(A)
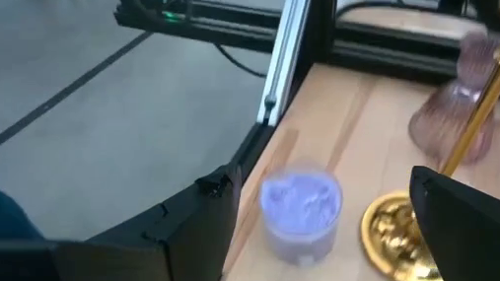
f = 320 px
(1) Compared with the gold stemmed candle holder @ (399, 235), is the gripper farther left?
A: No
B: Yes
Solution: B: Yes
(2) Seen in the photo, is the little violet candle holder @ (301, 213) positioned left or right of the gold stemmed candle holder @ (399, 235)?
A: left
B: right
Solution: A: left
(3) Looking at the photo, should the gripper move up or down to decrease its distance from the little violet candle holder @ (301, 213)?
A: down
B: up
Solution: A: down
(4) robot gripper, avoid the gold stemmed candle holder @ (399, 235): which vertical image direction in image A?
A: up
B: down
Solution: A: up
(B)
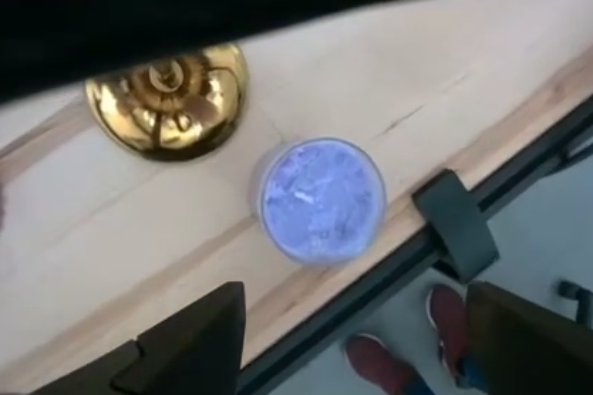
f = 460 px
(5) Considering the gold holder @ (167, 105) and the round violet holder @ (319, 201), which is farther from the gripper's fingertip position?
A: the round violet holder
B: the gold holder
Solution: B: the gold holder
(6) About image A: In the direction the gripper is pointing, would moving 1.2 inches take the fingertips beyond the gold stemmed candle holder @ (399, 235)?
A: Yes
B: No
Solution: B: No
